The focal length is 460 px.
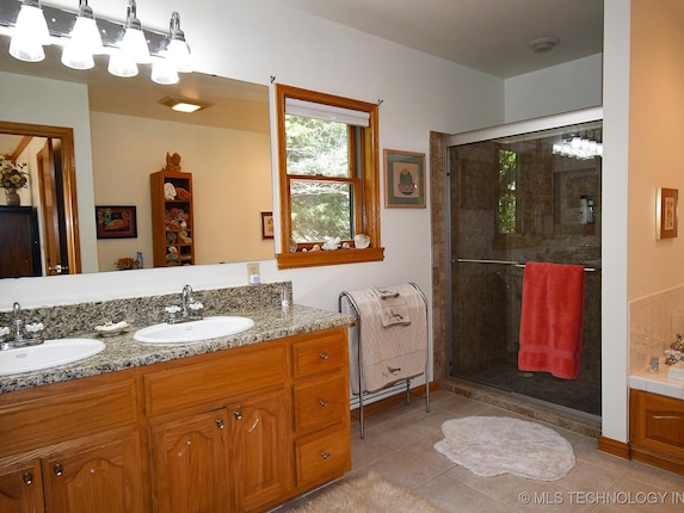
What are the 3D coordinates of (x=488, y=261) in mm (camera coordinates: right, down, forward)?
(1091, 40, 3366)

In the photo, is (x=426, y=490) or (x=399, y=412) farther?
(x=399, y=412)

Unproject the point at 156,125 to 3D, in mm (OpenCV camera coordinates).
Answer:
(-890, -629, 2222)

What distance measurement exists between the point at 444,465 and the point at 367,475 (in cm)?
42

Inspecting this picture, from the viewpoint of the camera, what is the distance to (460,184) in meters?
3.51

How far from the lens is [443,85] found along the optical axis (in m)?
3.54

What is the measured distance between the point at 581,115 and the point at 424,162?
1.10m

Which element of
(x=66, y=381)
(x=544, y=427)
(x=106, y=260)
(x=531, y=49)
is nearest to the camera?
(x=66, y=381)

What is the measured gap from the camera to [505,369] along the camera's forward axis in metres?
3.31

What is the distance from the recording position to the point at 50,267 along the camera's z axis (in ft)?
6.42

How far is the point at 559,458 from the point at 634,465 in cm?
37

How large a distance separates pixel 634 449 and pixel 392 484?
1317mm

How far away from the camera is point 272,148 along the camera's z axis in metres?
2.59

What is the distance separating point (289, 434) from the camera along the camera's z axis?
203 cm

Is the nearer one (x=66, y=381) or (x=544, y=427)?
(x=66, y=381)

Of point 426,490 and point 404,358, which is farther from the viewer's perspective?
point 404,358

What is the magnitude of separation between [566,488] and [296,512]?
1277mm

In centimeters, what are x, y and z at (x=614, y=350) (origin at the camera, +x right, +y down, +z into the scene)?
(148, 51, 244)

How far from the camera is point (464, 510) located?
80.1 inches

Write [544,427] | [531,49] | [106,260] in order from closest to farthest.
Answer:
[106,260] → [544,427] → [531,49]

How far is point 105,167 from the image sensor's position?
209cm

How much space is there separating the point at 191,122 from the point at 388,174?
4.50 ft

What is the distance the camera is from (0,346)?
1.71 m
